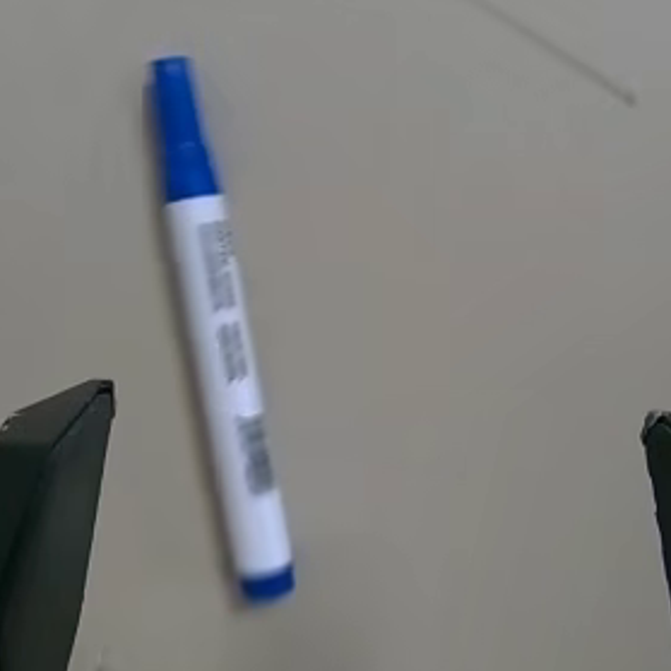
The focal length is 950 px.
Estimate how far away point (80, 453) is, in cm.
11.1
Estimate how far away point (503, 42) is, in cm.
22.4
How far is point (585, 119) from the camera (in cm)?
22.6
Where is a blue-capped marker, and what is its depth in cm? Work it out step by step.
Location: (196, 208)
Opposite edges: (168, 57), (267, 599)
Span in the image = √((267 - 168)² + (599 - 57)²) = 551 px
Real span ≈ 13.3 cm
Depth = focal length × real span / span in the image = 950 × 13.3 / 551 = 22.9 cm
